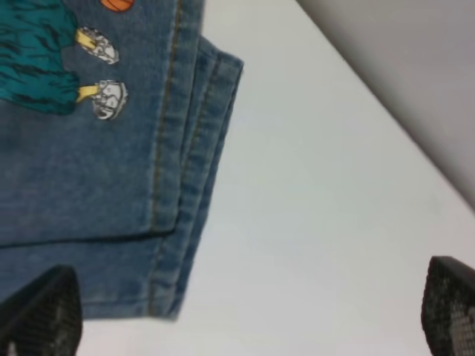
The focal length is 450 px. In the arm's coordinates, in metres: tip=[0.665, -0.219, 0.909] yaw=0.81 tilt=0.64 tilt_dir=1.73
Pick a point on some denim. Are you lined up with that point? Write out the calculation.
Denim: at (107, 199)
Where the gripper would land, going straight down: (119, 255)
Gap right in the image ≈ -0.009 m
Gap up in the image ≈ 0.033 m
Image right, in the arm's axes = (cos(yaw), sin(yaw)) = (cos(0.81), sin(0.81)) = (0.689, 0.724)
Image up, in the arm's axes = (-sin(yaw), cos(yaw)) = (-0.724, 0.689)
Move = gap right × image right + gap up × image up = -0.009 × (0.689, 0.724) + 0.033 × (-0.724, 0.689) = (-0.030, 0.016) m
New position = tip + move = (0.665, -0.219) + (-0.030, 0.016) = (0.635, -0.203) m
Length of the move = √((-0.030)² + 0.016²) = 0.034 m
Lined up (within 0.02 m)? 0.034 ≥ 0.02, so no
